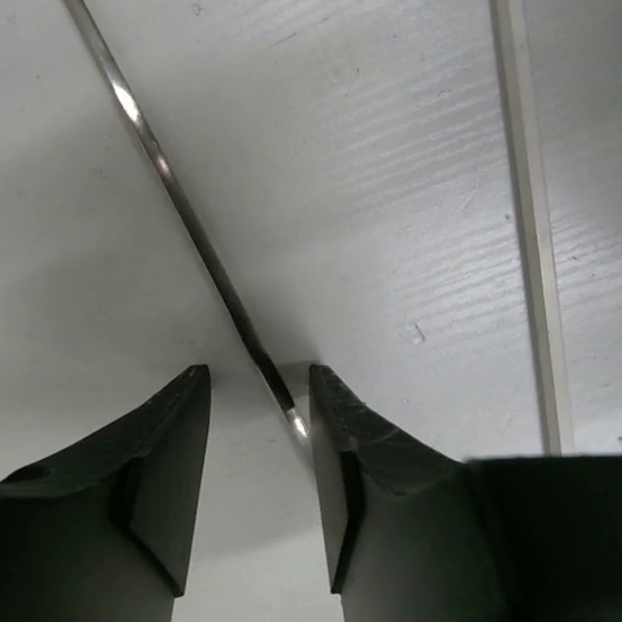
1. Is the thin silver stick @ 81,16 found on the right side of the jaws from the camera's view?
no
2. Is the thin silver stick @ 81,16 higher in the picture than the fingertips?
yes
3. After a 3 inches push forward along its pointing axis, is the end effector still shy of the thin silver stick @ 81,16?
no
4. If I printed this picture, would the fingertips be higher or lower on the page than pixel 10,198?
lower
